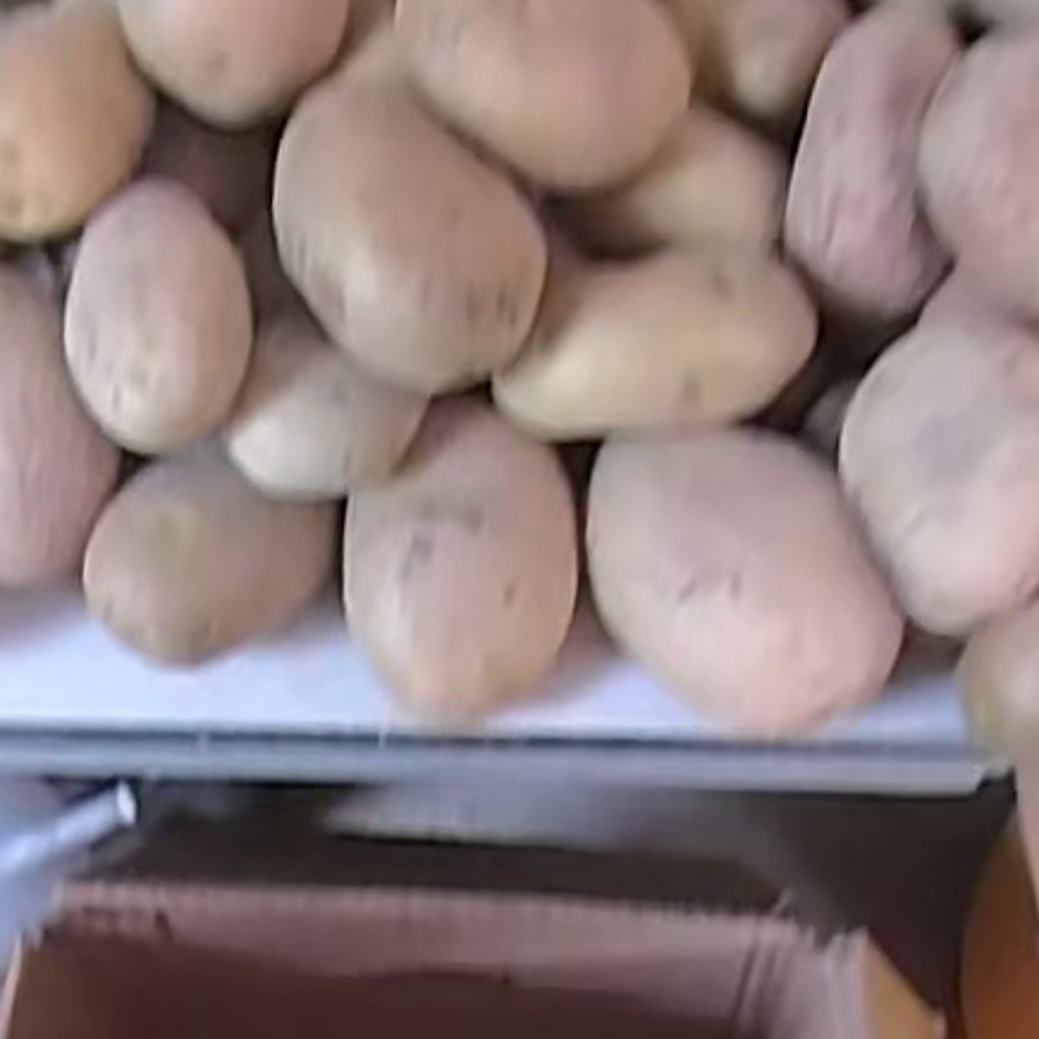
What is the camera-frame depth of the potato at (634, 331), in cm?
40.1
